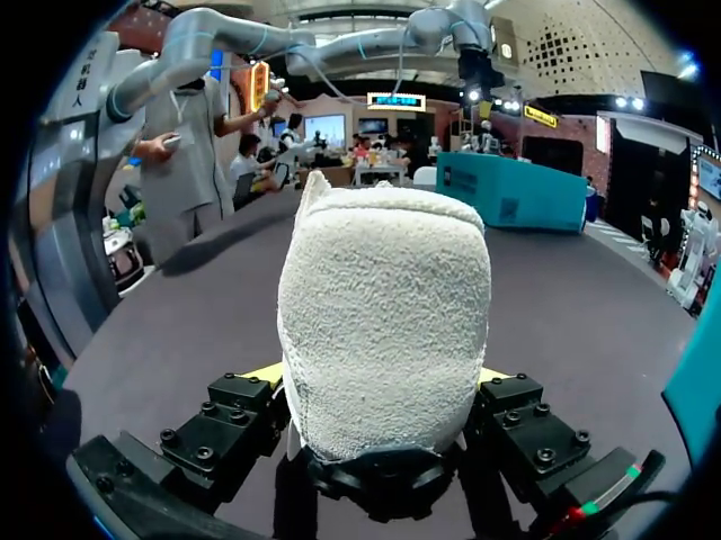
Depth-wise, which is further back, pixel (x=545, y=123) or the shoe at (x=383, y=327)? pixel (x=545, y=123)
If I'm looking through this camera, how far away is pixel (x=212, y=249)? 362 mm
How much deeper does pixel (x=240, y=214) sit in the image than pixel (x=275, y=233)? 190 mm
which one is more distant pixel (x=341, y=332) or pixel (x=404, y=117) pixel (x=404, y=117)
